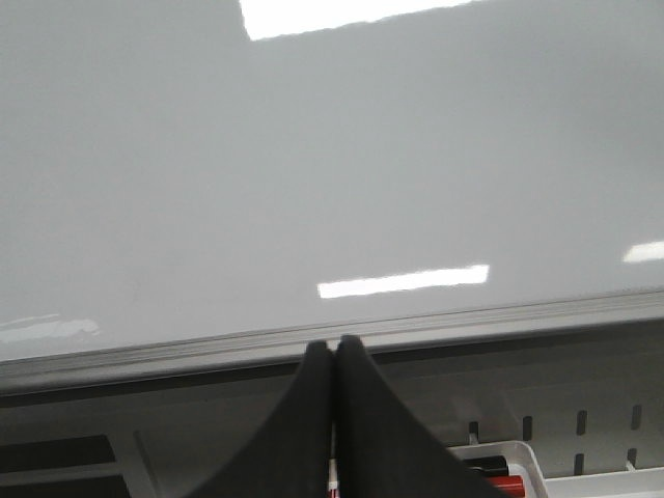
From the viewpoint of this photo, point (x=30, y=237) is 334 millimetres away.
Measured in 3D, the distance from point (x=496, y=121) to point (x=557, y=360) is 165 millimetres.
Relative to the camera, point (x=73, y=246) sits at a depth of 331 millimetres.
